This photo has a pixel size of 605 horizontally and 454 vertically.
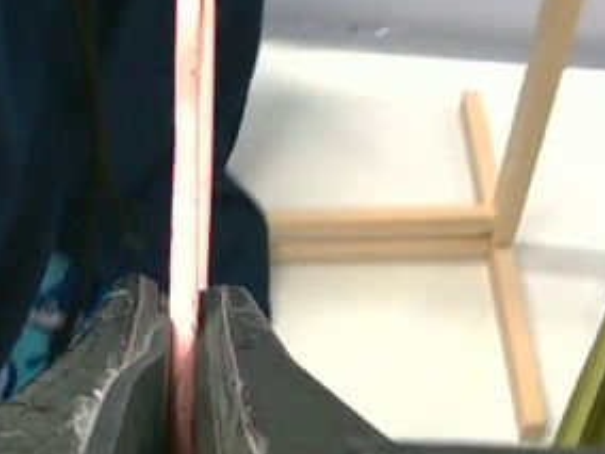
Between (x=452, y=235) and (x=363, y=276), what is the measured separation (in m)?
0.065

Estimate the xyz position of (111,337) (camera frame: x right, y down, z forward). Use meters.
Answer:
(-0.024, 0.014, 0.114)

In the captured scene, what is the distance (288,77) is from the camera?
753 millimetres

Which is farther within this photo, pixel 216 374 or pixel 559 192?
pixel 559 192

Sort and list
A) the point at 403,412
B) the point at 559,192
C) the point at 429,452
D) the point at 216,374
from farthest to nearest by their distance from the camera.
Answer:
the point at 559,192 > the point at 403,412 > the point at 216,374 > the point at 429,452

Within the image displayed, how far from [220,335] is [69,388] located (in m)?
0.025

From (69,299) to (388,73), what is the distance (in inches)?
13.10

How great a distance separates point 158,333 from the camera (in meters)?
0.117

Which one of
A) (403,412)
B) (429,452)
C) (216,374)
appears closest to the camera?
(429,452)

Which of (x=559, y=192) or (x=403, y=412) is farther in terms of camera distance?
(x=559, y=192)

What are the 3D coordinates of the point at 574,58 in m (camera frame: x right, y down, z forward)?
(0.217, -0.137, 0.767)

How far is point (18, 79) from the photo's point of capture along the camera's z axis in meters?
0.407

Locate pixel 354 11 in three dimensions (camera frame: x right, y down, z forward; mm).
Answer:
(42, -179, 769)

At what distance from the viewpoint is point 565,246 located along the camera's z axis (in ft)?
2.128

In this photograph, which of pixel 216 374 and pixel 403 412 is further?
pixel 403 412

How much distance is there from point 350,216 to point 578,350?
0.538 ft

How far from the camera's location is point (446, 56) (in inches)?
30.40

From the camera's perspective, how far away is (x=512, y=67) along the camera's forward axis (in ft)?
2.483

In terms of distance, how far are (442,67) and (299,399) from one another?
688 mm

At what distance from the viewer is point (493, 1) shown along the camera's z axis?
29.07 inches

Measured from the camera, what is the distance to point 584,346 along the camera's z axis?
599mm

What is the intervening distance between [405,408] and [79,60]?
28.6 cm

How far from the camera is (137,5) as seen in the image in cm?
46.1
